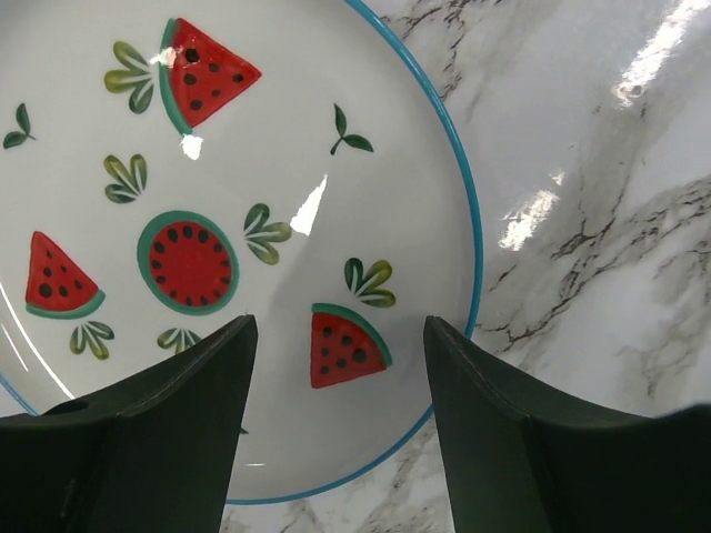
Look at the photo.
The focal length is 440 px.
What's the remaining forward stroke to the plate at (213, 160), in centimetres? Estimated 4.7 centimeters.
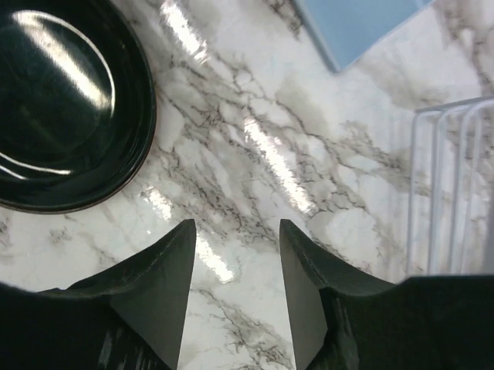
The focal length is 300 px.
What's the remaining forward stroke to the black plate at (78, 100), in centimetres? Estimated 9.3 centimeters.
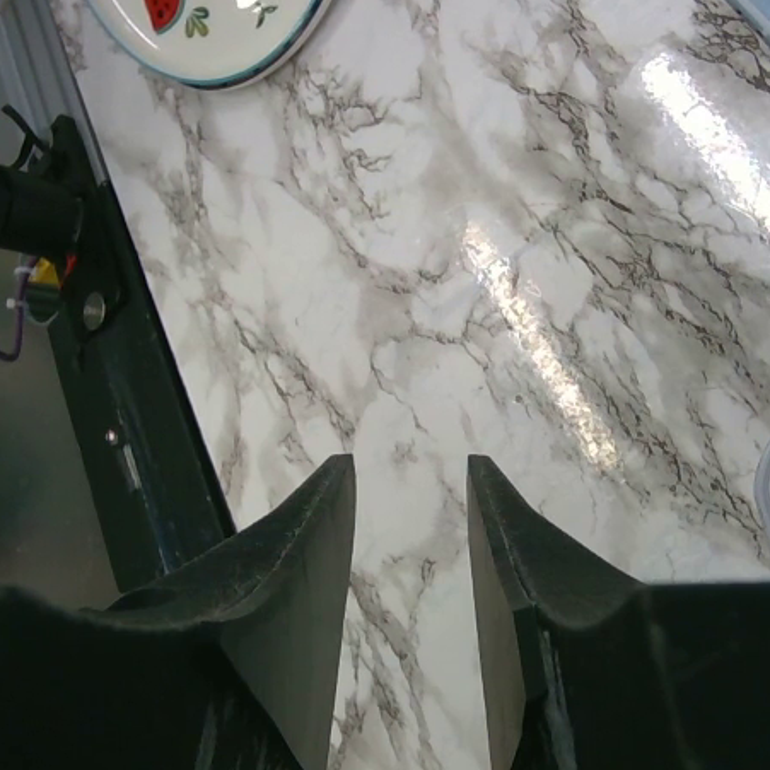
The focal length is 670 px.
What's the remaining forward stroke to the plate at (205, 28), in centimetres? Estimated 38.8 centimeters.
